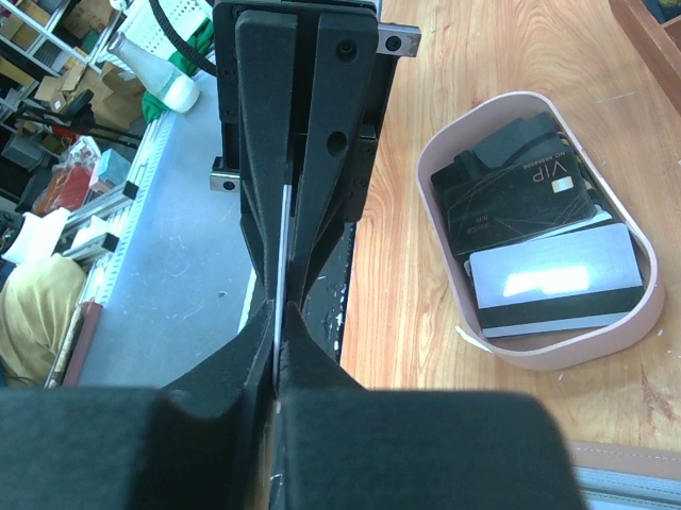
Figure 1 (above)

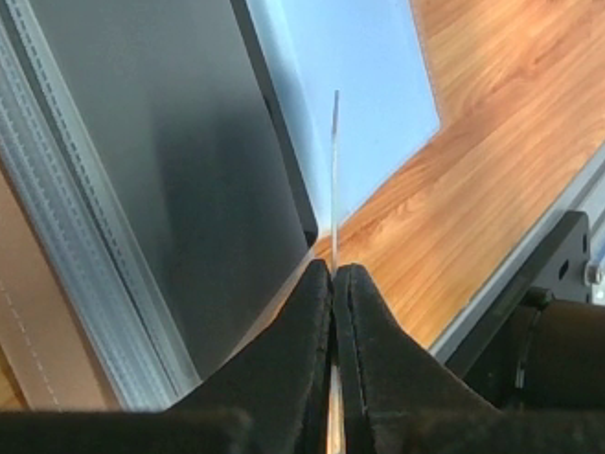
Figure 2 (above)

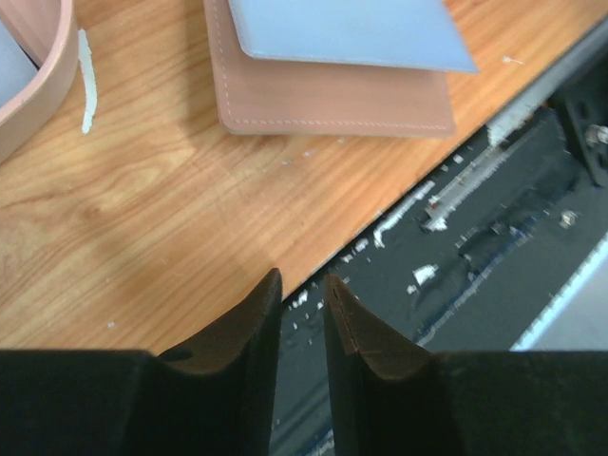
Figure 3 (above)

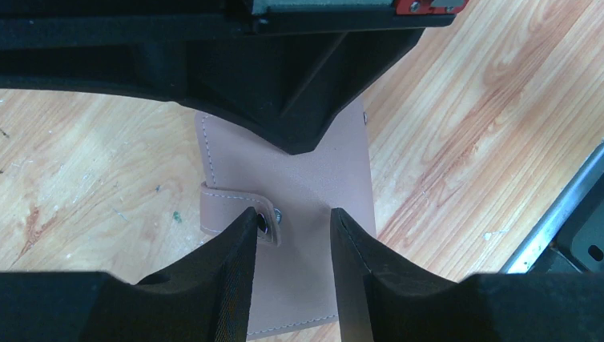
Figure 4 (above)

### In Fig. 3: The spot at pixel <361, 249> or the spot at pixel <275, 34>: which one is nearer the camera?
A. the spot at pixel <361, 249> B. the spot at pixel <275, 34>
B

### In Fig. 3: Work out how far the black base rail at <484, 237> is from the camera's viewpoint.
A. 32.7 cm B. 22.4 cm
B

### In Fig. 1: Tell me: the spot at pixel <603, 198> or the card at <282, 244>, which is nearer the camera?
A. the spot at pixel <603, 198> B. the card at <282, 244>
B

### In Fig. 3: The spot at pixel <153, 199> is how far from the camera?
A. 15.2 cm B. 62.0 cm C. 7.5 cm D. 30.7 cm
A

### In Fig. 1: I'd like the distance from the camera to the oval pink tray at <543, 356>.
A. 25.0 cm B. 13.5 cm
A

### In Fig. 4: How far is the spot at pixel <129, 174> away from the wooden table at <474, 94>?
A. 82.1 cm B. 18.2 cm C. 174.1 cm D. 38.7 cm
B

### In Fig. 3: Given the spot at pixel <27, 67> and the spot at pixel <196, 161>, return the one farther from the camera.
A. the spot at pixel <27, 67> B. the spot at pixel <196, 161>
B

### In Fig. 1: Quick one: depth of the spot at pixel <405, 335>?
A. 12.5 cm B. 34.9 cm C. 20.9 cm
B

